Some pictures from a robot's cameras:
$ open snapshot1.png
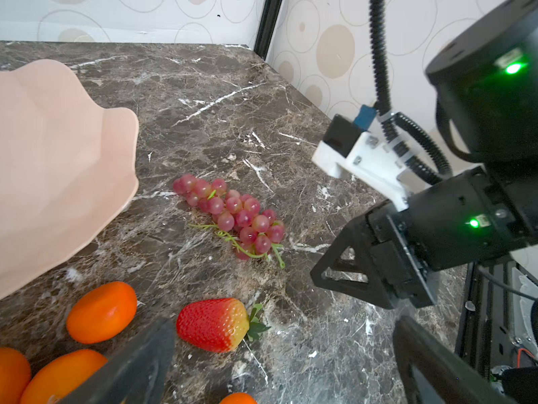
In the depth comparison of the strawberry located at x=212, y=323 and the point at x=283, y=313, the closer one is the strawberry located at x=212, y=323.
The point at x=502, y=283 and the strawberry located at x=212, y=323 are twenty inches apart.
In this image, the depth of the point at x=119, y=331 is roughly seven inches.
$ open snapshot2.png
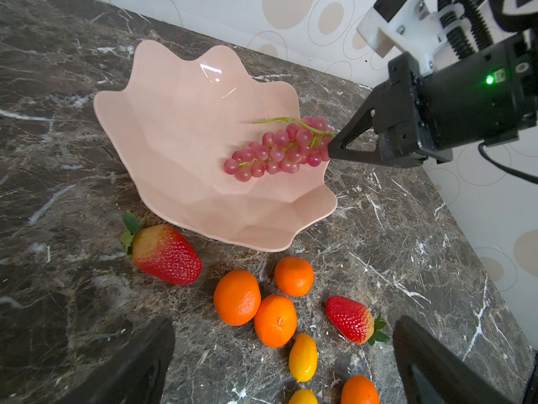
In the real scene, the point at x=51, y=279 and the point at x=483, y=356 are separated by twenty-three inches, point to point.
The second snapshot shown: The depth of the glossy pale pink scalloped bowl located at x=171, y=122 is ten inches.
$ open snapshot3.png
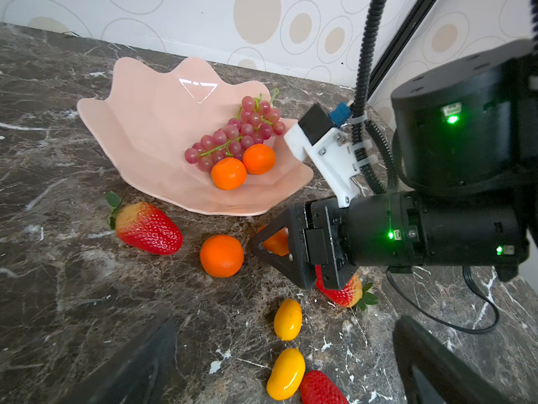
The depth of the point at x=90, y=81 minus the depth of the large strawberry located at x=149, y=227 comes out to five inches.
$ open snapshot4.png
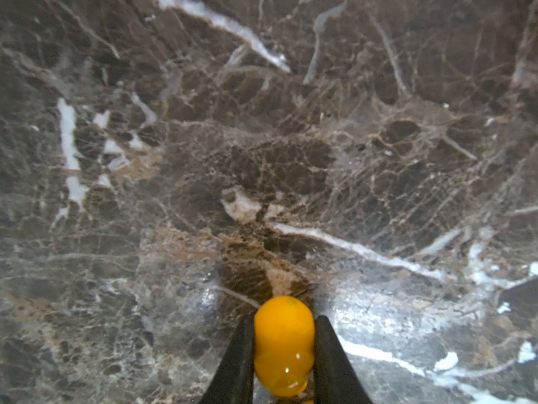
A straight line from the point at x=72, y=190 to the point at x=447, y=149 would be six inches long.
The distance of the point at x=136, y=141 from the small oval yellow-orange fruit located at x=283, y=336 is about four inches.
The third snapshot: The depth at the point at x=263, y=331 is nine inches.
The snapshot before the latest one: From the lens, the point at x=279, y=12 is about nineteen inches away.
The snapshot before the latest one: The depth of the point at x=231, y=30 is nineteen inches.
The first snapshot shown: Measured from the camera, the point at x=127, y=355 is three inches away.
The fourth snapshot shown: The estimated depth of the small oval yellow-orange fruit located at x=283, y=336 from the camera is three inches.
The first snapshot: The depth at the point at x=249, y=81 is twenty inches.
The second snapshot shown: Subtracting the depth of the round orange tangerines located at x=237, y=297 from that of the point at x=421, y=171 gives fourteen inches.
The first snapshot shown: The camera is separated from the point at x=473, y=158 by five inches.
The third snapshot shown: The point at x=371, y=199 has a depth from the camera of seven inches.
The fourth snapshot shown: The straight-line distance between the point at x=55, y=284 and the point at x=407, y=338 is six inches.
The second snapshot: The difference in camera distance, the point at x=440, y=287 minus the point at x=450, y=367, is thirteen inches.
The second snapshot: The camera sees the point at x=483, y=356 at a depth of fourteen inches.
